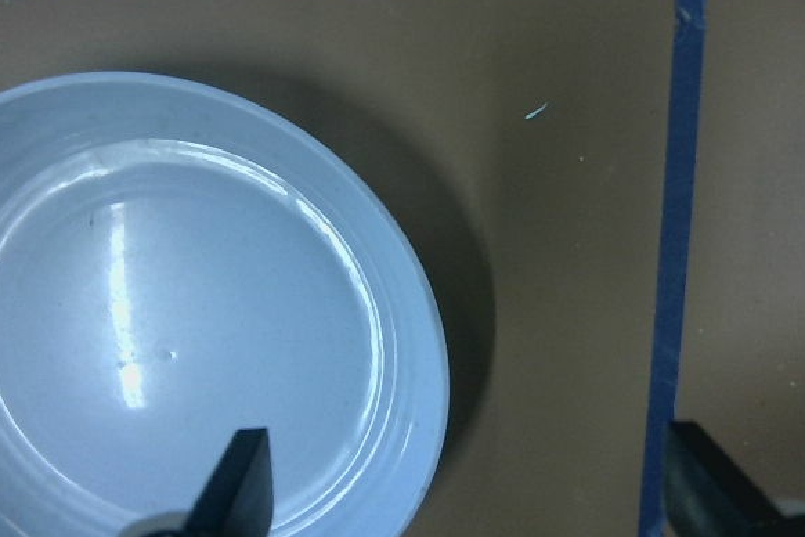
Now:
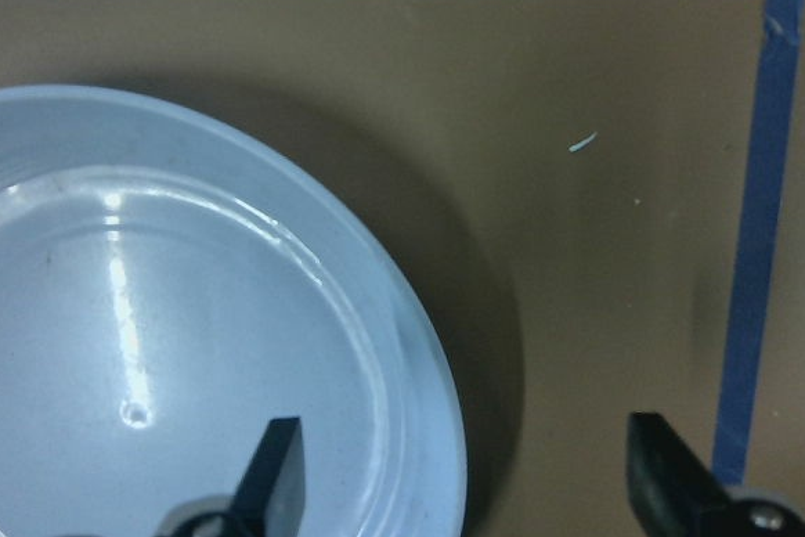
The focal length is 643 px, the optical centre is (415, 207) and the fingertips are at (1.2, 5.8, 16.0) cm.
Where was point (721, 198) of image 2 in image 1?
[648, 154]
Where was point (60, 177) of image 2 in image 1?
[101, 152]
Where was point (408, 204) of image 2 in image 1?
[397, 164]
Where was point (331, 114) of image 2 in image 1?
[331, 92]
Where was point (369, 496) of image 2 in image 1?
[368, 413]
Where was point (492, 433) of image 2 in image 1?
[470, 353]
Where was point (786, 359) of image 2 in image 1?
[707, 285]
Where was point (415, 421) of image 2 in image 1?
[406, 347]
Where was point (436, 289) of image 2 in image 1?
[422, 235]
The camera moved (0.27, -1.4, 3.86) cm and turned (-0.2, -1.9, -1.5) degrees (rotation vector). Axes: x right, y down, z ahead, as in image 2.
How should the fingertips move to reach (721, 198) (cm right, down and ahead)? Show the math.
Match in image 1: (648, 154)
Lens distortion: small
With the camera's turn undone = (648, 154) rotated by (0.2, 1.9, 1.5) degrees = (674, 158)
Parallax in x = 674 - 721 = -47 px
Pixels from centre = 674 - 415 = 259 px
Depth = (focal length * move right - pixels from centre * move ahead) / parallax = (643 * 0.27 - 259 * 3.86) / (-47) = (173.61 - 999.74) / (-47) = -826.13 / (-47) = 17.6 cm
Right of the camera = (x - centre x) * depth / focal length = (721 - 415) * 17.6 / 643 = 8.4 cm
Down from the camera = (y - centre y) * depth / focal length = (198 - 207) * 17.6 / 643 = -0.2 cm
Offset = (right, down, depth) - fingertips = (8.4, -0.2, 17.6) - (1.2, 5.8, 16.0) = (7.2, -6.0, 1.6) cm
Is that point where the fingertips would close? no
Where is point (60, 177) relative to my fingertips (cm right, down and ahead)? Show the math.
Match in image 1: (101, 152)
Lens distortion: small
With the camera's turn undone = (101, 152) rotated by (0.2, 1.9, 1.5) degrees = (128, 143)
Parallax in x = 128 - 60 = 68 px
Pixels from centre = 128 - 415 = -287 px
Depth = (focal length * move right - pixels from centre * move ahead) / parallax = (643 * 0.27 - (-287) * 3.86) / 68 = (173.61 - (-1107.82)) / 68 = 1281.43 / 68 = 18.8 cm
Right of the camera = (x - centre x) * depth / focal length = (60 - 415) * 18.8 / 643 = -10.4 cm
Down from the camera = (y - centre y) * depth / focal length = (177 - 207) * 18.8 / 643 = -0.9 cm
Offset = (right, down, depth) - fingertips = (-10.4, -0.9, 18.8) - (1.2, 5.8, 16.0) = (-11.6, -6.7, 2.8) cm
Is that point where the fingertips would close? no
